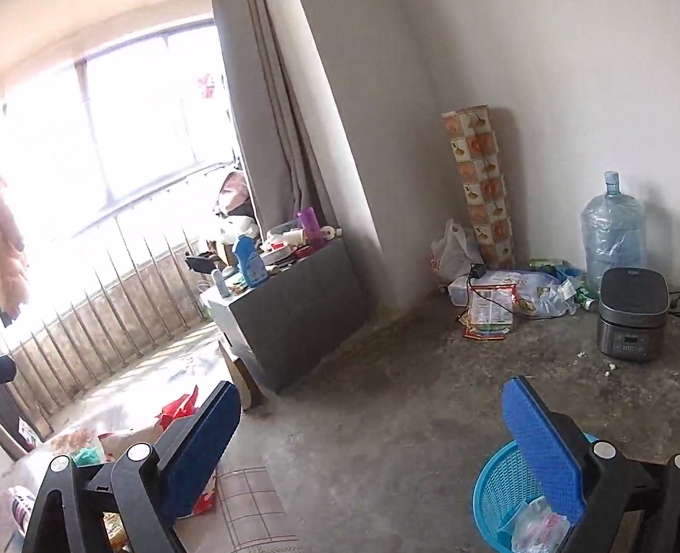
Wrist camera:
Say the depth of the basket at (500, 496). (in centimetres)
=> 42.0 centimetres
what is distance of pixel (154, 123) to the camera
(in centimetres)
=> 213.5 centimetres
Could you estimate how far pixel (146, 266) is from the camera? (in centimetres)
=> 212.2 centimetres
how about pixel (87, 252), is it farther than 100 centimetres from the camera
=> Yes
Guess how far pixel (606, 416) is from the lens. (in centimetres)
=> 57.0 centimetres
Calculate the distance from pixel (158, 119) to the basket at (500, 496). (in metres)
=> 2.957 metres
